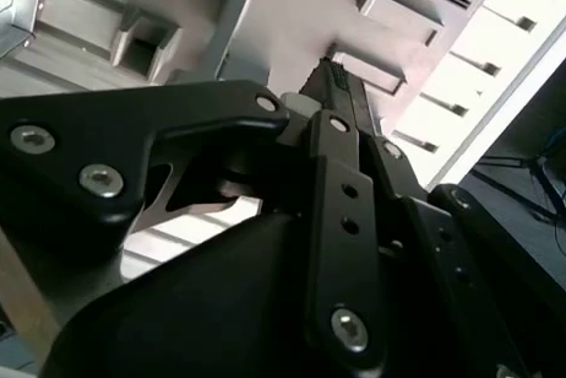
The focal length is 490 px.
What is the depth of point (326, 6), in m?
0.330
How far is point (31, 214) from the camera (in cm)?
7.2
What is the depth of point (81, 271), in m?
0.074
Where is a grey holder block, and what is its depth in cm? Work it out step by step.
Position in the image: (146, 42)
Edge pixels: (133, 70), (157, 18)
Size in pixels = √((157 − 133)² + (70 − 18)²) = 57 px
True size ≈ 4.1 cm
Depth = focal length × true size / size in pixels = 490 × 4.1 / 57 = 35.2 cm
